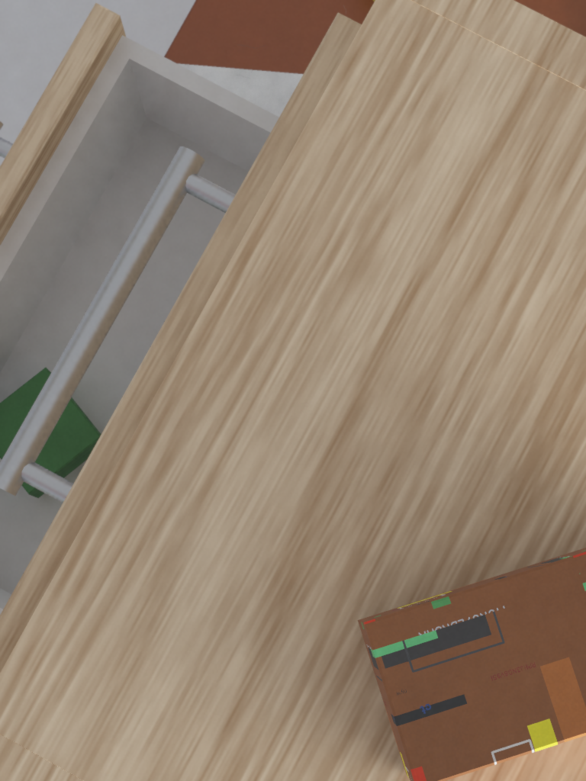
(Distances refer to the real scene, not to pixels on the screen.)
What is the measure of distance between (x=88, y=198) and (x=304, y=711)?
1.090 ft

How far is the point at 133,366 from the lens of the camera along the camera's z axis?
728 mm

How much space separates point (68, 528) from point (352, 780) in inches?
4.83

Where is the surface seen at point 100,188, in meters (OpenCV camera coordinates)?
(-0.094, -0.099, 0.729)

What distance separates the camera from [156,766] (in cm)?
46.4

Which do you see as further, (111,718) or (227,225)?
(227,225)

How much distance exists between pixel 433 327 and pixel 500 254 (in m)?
0.033

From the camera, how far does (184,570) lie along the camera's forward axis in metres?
0.472

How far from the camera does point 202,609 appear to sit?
18.53 inches

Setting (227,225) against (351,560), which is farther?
(227,225)

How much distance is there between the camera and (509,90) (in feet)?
1.622

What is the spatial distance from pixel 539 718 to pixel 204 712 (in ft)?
0.347

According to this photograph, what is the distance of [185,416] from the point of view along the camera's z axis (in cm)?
47.9

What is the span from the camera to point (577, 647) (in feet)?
1.413

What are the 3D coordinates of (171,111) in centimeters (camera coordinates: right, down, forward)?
(-5.8, -13.2, 71.1)

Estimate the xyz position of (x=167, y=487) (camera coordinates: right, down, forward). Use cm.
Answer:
(-4.0, 3.1, 47.6)

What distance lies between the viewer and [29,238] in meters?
0.658

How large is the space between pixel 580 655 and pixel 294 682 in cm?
9.2

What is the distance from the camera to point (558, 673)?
0.430 metres

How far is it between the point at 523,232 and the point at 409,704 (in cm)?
15.9
